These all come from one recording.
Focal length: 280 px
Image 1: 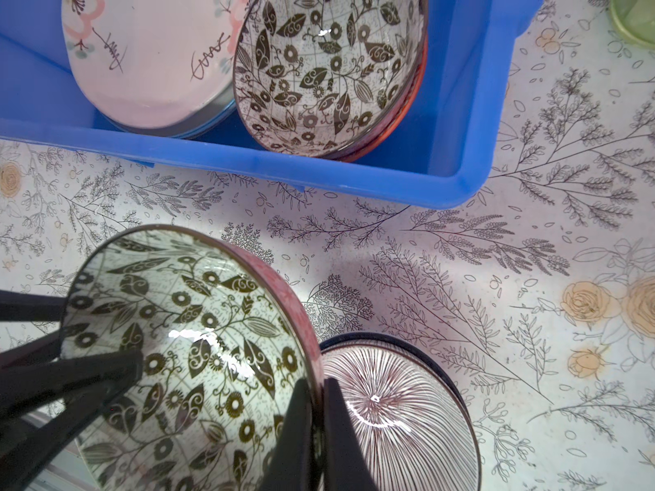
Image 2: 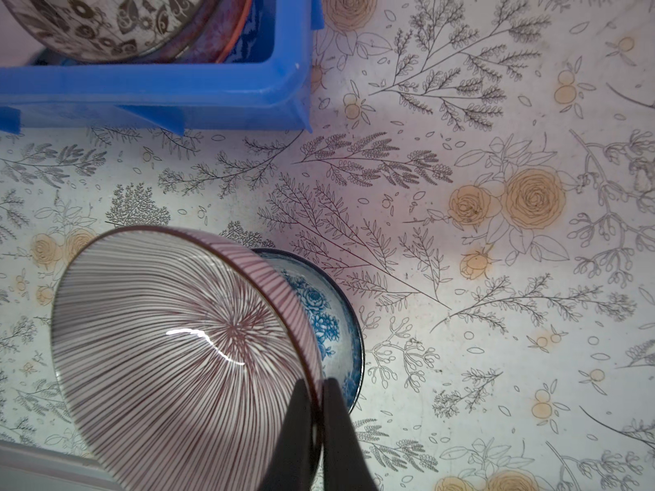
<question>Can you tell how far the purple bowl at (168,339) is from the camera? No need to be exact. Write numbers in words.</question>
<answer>Fourteen centimetres</answer>
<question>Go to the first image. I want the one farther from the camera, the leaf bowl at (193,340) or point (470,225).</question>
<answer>Point (470,225)</answer>
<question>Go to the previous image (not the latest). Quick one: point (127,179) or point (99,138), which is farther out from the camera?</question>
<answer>Point (127,179)</answer>
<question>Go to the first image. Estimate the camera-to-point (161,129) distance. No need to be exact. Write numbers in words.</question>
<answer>Twenty-one centimetres</answer>
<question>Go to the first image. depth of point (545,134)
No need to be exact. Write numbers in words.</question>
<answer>Twenty centimetres</answer>
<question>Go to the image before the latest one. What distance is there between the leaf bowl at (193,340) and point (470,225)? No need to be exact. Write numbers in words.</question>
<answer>Twenty centimetres</answer>
